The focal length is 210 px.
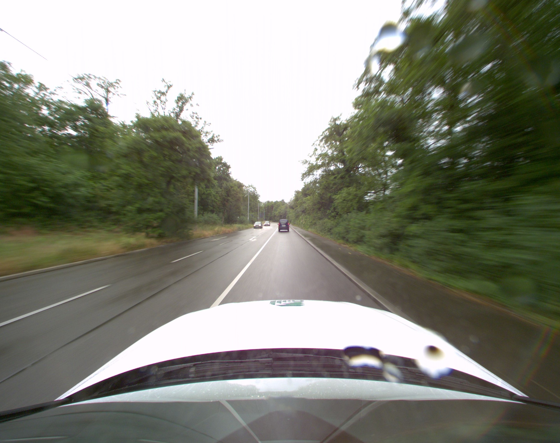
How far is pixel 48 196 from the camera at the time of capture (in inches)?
527

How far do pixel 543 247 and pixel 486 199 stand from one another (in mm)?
1937

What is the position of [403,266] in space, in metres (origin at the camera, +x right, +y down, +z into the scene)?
(3.71, 1.41, 6.51)

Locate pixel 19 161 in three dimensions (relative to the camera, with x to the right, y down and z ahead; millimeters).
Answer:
(-14397, -3186, 11418)

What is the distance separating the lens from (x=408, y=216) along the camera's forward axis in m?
6.70

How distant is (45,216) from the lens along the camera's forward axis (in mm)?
13318

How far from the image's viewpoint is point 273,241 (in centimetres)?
1590

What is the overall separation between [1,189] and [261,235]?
1736 centimetres

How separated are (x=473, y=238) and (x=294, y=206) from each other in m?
62.9

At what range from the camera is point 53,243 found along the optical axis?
8.50m

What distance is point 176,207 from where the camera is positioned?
14.2m

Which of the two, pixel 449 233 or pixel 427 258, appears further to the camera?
pixel 427 258

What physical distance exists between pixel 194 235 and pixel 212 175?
5.30m

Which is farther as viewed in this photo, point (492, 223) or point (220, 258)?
point (220, 258)

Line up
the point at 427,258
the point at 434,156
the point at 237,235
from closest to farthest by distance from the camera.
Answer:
the point at 427,258
the point at 434,156
the point at 237,235

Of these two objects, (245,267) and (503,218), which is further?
(245,267)

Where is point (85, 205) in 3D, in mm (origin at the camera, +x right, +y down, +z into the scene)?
(-15671, -1170, 16547)

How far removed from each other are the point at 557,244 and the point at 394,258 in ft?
14.0

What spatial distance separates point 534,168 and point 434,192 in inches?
76.1

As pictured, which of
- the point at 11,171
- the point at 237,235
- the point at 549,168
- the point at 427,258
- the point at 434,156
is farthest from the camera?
the point at 237,235

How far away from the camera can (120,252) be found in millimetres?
9595

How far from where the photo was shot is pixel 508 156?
610cm

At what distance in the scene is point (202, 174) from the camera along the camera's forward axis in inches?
575
